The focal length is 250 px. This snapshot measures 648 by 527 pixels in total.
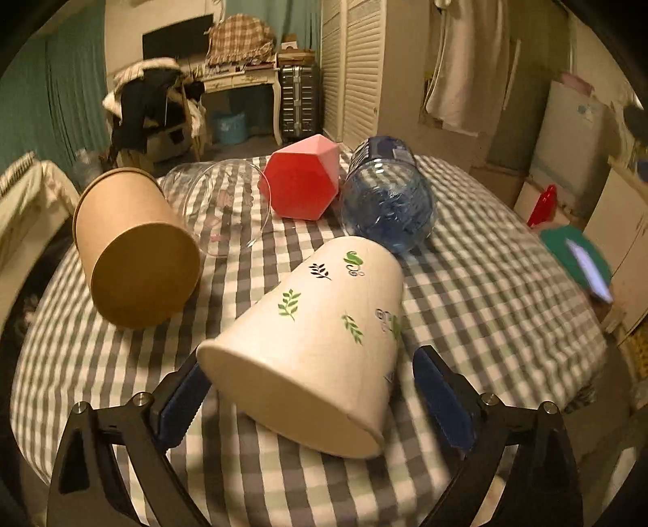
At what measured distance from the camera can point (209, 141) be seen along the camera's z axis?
79.71 inches

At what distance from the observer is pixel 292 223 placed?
21.4 cm

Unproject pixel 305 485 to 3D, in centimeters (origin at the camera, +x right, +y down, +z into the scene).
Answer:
(-0.4, 9.3, 8.3)

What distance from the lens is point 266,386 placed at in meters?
0.064

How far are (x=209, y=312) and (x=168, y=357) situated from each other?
4.0 centimetres

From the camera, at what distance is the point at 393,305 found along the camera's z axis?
0.317ft

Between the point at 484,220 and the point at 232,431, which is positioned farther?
the point at 484,220

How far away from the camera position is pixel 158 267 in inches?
4.78

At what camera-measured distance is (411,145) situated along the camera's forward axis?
0.997 m

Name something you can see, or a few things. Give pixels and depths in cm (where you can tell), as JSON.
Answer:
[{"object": "checked tablecloth", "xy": [485, 308], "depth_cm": 14.8}, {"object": "pink hexagonal cup", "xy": [303, 182], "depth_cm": 19.2}, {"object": "white paper cup", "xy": [319, 340], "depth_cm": 6.6}, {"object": "clear glass cup", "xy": [227, 203]}, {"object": "brown paper cup", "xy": [134, 247], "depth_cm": 10.2}, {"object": "blue plastic bottle", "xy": [388, 194], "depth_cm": 15.7}]

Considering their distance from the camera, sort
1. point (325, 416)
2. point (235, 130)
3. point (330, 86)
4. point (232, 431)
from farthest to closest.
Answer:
point (235, 130), point (330, 86), point (232, 431), point (325, 416)

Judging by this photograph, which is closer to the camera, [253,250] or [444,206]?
[253,250]

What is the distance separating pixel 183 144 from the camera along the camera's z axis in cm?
174.7

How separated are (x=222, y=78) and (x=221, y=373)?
2.196 metres

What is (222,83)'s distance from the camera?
1.427m

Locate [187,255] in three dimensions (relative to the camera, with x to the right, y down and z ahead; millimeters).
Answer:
(-75, -13, 134)

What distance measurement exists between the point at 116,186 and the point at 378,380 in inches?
7.17

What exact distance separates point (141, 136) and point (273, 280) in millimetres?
1518
